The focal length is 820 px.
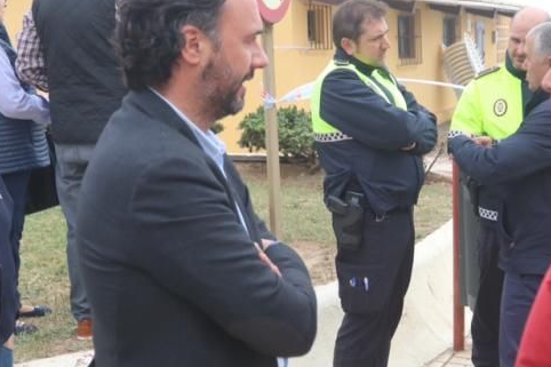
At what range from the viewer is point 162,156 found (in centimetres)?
157

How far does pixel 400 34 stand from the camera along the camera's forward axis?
18272mm

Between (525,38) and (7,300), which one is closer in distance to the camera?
(7,300)

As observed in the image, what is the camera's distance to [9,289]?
255 centimetres

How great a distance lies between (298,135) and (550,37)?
7.82 metres

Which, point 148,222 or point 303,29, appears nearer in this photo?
point 148,222

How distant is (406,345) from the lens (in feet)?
16.9

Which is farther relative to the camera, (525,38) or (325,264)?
(325,264)

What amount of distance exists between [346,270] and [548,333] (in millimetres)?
2387

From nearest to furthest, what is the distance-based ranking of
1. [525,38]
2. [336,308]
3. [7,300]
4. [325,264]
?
[7,300], [525,38], [336,308], [325,264]

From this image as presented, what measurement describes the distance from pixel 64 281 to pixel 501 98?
129 inches

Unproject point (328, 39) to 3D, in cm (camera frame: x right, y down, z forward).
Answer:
(101, -273, 1552)

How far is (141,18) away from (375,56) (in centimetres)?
223

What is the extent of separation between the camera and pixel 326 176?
3944 millimetres

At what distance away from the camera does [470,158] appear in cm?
355

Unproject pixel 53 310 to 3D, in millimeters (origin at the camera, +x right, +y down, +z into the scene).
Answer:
(-1357, 775, 4999)

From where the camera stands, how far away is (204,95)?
1.75 meters

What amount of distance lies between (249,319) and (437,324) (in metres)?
4.20

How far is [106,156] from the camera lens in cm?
164

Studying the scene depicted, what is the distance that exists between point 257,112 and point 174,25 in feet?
33.5

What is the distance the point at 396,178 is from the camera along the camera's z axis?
3776 mm

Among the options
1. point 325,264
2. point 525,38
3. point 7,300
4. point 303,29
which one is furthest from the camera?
point 303,29

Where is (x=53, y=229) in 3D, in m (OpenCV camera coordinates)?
(-2.03, 0.42, 7.50)
